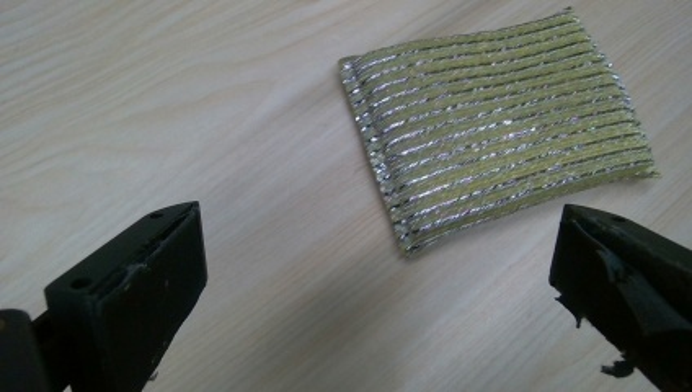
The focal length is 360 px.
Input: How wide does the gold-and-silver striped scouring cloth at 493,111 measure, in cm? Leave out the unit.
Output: 8
